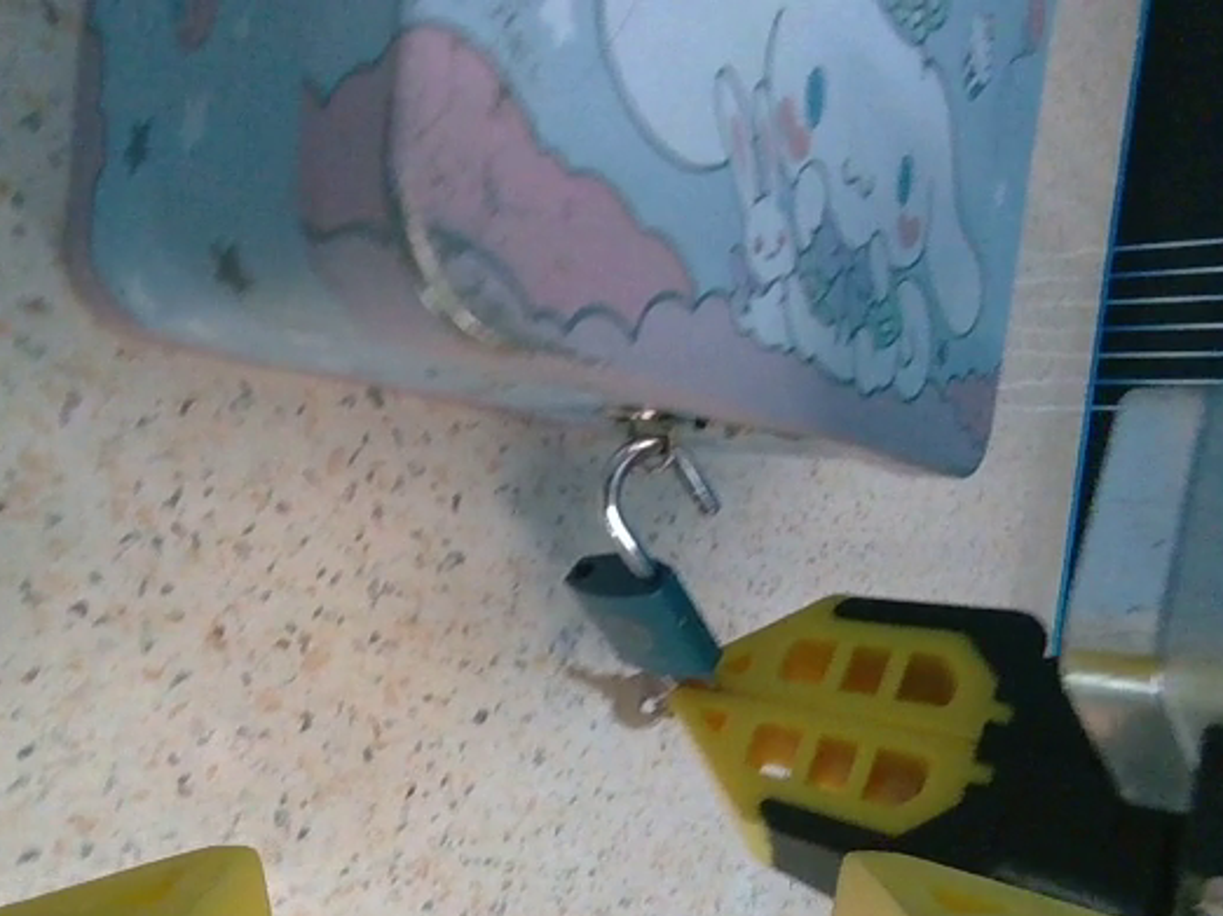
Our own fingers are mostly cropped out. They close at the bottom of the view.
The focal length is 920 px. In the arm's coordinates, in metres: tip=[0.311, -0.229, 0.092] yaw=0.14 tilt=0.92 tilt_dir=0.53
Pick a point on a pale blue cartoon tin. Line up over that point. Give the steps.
Pale blue cartoon tin: pixel (558, 186)
Spot straight below the gripper: (161, 723)
Error right in the image ≈ 0.007 m
Error up in the image ≈ 0.072 m
Image right, in the arm's axes = (cos(yaw), sin(yaw)) = (cos(0.14), sin(0.14)) = (0.990, 0.140)
Image up, in the arm's axes = (-sin(yaw), cos(yaw)) = (-0.140, 0.990)
Move = error right × image right + error up × image up = 0.007 × (0.990, 0.140) + 0.072 × (-0.140, 0.990) = (-0.003, 0.072) m
Goal = tip + move = (0.311, -0.229) + (-0.003, 0.072) = (0.308, -0.157) m
Distance to move = √((-0.003)² + 0.072²) = 0.072 m
Lined up already (within 0.02 m)? 0.072 ≥ 0.02, so no
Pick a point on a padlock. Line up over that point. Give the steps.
Padlock: pixel (643, 614)
Spot straight below the gripper: (161, 723)
Error right in the image ≈ 0.074 m
Error up in the image ≈ 0.012 m
Image right, in the arm's axes = (cos(yaw), sin(yaw)) = (cos(0.14), sin(0.14)) = (0.990, 0.140)
Image up, in the arm's axes = (-sin(yaw), cos(yaw)) = (-0.140, 0.990)
Move = error right × image right + error up × image up = 0.074 × (0.990, 0.140) + 0.012 × (-0.140, 0.990) = (0.072, 0.022) m
Goal = tip + move = (0.311, -0.229) + (0.072, 0.022) = (0.383, -0.207) m
Distance to move = √(0.072² + 0.022²) = 0.075 m
Lined up already (within 0.02 m)? 0.075 ≥ 0.02, so no
